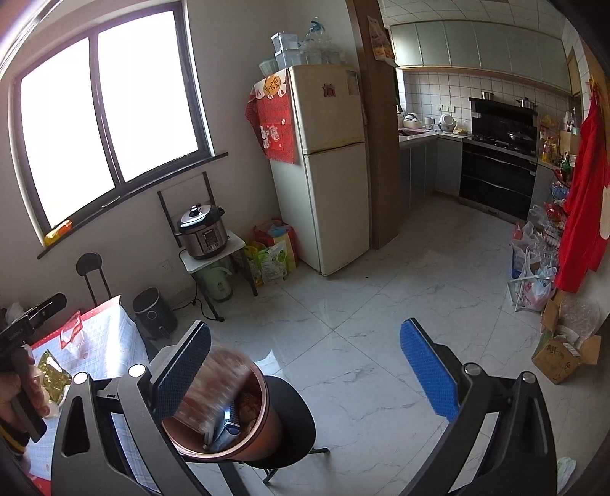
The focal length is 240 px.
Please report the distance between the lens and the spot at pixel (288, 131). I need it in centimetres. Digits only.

120.5

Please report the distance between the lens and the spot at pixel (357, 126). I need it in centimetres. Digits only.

128.2

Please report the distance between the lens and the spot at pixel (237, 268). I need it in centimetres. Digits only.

173.5

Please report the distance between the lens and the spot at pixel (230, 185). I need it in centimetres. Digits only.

160.1

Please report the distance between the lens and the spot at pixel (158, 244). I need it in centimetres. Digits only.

141.6

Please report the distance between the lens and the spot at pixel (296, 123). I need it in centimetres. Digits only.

112.8

